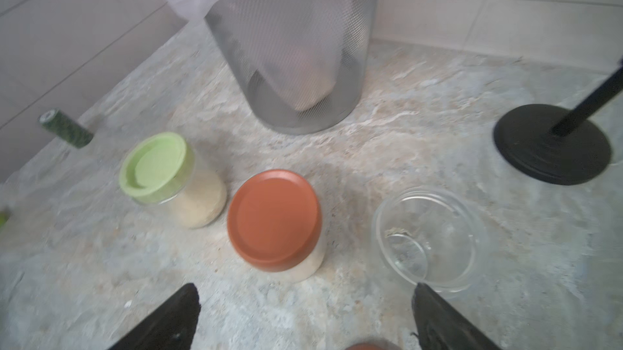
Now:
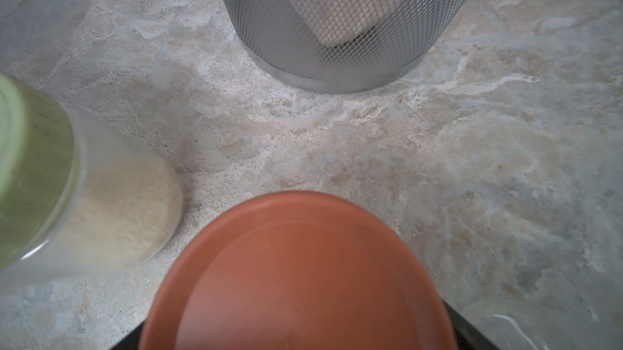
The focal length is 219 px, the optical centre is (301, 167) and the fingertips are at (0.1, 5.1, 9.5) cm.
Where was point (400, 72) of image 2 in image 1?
[339, 118]
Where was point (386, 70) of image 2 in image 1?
[331, 118]
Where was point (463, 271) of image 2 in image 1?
[378, 213]
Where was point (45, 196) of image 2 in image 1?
[185, 176]
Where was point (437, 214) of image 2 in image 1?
[363, 187]
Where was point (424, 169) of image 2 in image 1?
[355, 165]
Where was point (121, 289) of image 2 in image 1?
[194, 242]
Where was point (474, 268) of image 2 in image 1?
[384, 210]
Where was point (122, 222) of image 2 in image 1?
[199, 200]
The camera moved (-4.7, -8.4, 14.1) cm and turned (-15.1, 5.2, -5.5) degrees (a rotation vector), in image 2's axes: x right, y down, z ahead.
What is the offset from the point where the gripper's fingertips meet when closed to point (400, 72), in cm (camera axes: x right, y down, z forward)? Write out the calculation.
In image 1: (339, 118)
Lens distortion: small
With the camera's turn undone = (339, 118) rotated by (15.1, -5.2, 5.5) degrees = (329, 57)
Disparity in x = 329 - 400 = -71 px
Pixels from centre = 329 - 301 = 28 px
Depth = (focal length * move right - pixels from centre * move ahead) / disparity = (219 * (-4.7) - 28 * 14.1) / (-71) = (-1029.3 - 394.8) / (-71) = -1424.1 / (-71) = 20.1 cm
Right of the camera ~ 9.1 cm
Down from the camera ~ -8.2 cm
From the fingertips = (right, down, depth) - fingertips = (9.1, -8.2, 20.1) - (0.1, 5.1, 9.5) = (9.0, -13.3, 10.6) cm
Is that point where the fingertips would close? no
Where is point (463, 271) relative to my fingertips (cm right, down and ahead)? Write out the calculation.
In image 1: (378, 213)
Lens distortion: small
With the camera's turn undone = (378, 213) rotated by (15.1, -5.2, 5.5) degrees = (353, 160)
Disparity in y = 160 - 271 = -111 px
Pixels from centre = 160 - 167 = -7 px
Depth = (focal length * move down - pixels from centre * move ahead) / disparity = (219 * (-8.4) - (-7) * 14.1) / (-111) = (-1839.6 - (-98.7)) / (-111) = -1740.9 / (-111) = 15.7 cm
Right of the camera ~ 11.7 cm
Down from the camera ~ 6.9 cm
From the fingertips = (right, down, depth) - fingertips = (11.7, 6.9, 15.7) - (0.1, 5.1, 9.5) = (11.6, 1.8, 6.2) cm
Is that point where the fingertips would close? no
